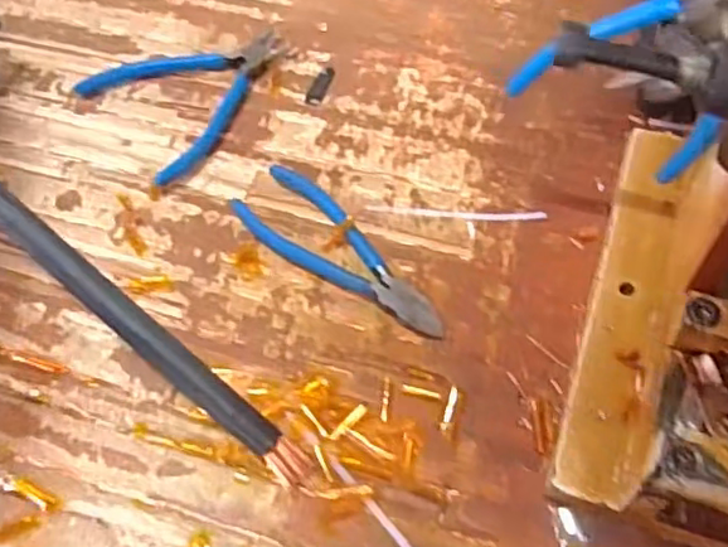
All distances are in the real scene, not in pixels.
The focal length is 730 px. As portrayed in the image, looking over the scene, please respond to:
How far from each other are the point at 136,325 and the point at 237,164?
0.461ft

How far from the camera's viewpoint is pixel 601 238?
0.439 metres

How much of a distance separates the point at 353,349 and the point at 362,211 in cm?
9.6

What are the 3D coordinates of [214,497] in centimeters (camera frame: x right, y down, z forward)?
(-7.5, 11.3, 37.1)

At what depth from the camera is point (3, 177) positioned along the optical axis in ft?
1.599

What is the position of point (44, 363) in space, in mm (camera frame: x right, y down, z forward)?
(-179, 51, 413)

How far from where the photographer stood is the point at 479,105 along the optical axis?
1.659 ft

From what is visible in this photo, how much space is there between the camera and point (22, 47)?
54.9 centimetres

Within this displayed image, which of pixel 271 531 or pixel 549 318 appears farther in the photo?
pixel 549 318

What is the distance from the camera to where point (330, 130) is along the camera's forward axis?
49.8cm

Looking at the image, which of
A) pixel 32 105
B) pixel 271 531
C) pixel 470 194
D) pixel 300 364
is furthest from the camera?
pixel 32 105

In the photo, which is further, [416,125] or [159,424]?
[416,125]

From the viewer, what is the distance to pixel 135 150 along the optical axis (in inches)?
19.42

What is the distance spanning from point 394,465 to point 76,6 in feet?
1.431

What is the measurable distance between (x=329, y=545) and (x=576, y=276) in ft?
0.675

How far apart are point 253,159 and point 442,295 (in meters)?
0.158

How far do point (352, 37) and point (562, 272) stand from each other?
24.4 cm

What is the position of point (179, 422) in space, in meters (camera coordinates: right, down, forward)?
(-0.098, 0.080, 0.391)

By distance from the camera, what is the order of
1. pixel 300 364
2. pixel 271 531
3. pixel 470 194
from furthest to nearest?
pixel 470 194
pixel 300 364
pixel 271 531

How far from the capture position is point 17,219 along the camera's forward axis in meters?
0.405

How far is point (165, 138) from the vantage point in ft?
1.639

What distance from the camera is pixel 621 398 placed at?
0.373 m

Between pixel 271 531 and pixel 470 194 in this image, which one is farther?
pixel 470 194
